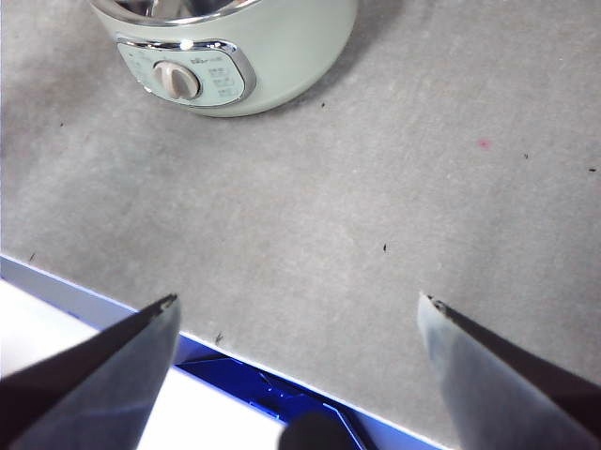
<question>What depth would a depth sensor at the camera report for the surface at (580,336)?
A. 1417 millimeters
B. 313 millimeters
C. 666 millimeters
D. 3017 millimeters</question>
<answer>B</answer>
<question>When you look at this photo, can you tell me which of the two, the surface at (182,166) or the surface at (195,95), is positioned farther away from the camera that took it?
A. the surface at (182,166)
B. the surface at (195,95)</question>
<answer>A</answer>
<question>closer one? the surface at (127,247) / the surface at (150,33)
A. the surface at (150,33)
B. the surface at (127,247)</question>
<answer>A</answer>
